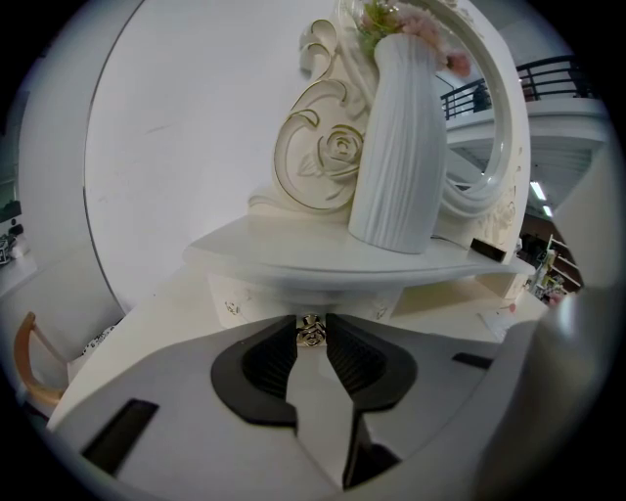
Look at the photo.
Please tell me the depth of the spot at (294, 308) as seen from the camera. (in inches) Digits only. 4.0
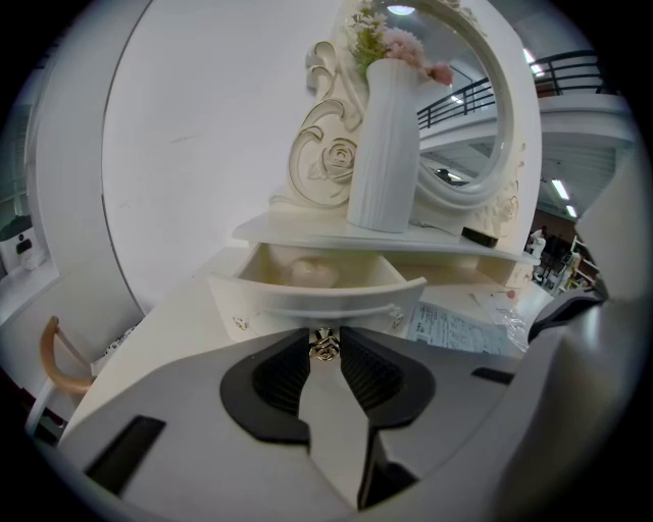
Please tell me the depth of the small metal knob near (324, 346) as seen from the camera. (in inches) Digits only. 4.0
